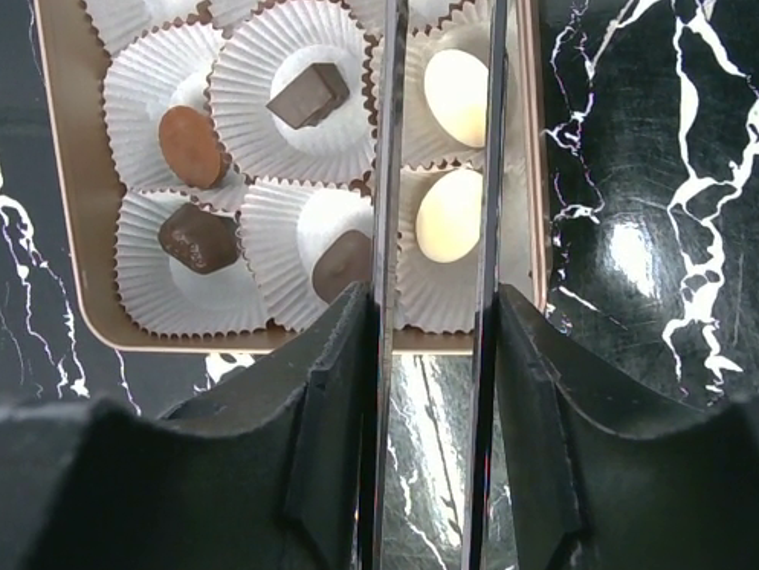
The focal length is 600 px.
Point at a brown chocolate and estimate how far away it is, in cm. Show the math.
Position in the image: (196, 237)
Opposite edges: (189, 268), (210, 213)
Size in pixels = sqrt((210 - 189)^2 + (268 - 213)^2) = 59 px
True size: about 2.6 cm
Distance from the camera = focal length * true size / size in pixels = 600 * 2.6 / 59 = 26.4 cm
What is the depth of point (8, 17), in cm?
29.7
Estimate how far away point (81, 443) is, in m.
0.034
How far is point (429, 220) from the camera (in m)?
0.240
